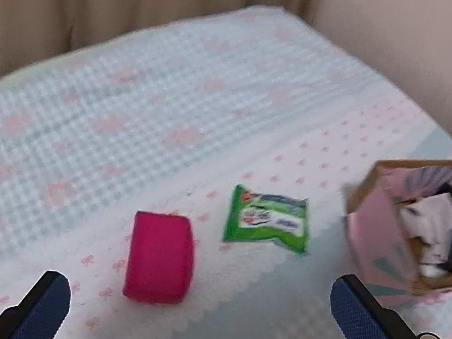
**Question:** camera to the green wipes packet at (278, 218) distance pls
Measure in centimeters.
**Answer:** Close to 34.7cm.

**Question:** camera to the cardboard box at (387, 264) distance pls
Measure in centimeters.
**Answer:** Close to 31.0cm.

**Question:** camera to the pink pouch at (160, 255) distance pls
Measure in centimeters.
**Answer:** Close to 31.8cm.

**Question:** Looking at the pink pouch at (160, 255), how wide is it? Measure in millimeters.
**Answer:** About 68mm across.

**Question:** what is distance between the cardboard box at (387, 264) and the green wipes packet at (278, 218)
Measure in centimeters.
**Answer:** I'd say 14.7cm.

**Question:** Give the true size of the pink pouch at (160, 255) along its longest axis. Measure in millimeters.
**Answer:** 98mm.

